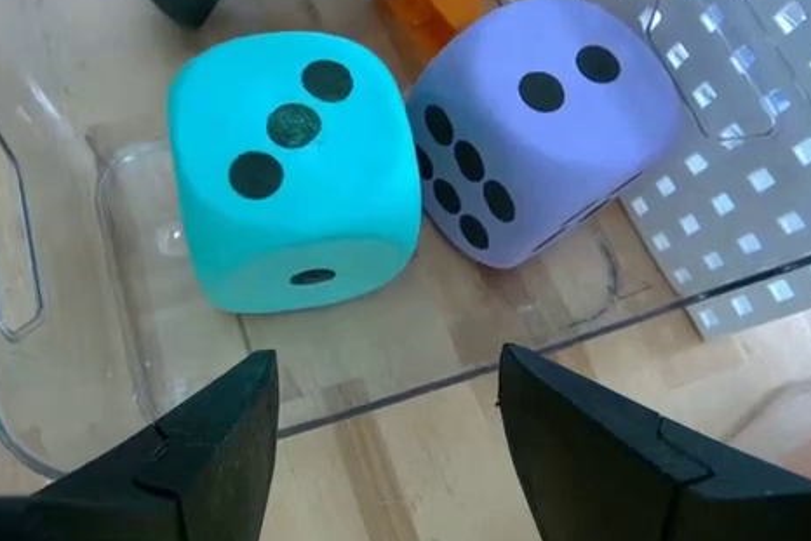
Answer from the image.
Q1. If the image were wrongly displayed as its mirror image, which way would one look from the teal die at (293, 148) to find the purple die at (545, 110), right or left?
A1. Left

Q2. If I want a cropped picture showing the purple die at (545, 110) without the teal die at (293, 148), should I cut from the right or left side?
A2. Left

